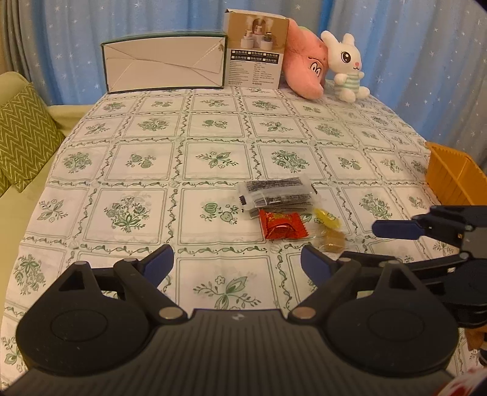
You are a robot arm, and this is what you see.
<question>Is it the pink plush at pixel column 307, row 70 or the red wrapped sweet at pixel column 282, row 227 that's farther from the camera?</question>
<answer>I'd go with the pink plush.</answer>
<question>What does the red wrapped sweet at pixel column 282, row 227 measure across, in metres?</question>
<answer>I'd say 0.025 metres.</answer>
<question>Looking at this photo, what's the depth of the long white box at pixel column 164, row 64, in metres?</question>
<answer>Roughly 0.410 metres.</answer>
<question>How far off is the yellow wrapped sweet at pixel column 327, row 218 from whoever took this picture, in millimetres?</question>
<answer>Around 227 millimetres.</answer>
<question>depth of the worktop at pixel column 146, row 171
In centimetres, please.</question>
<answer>Close to 26.7 centimetres.</answer>
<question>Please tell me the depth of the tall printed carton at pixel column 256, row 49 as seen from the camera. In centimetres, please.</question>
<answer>Estimated at 43.1 centimetres.</answer>
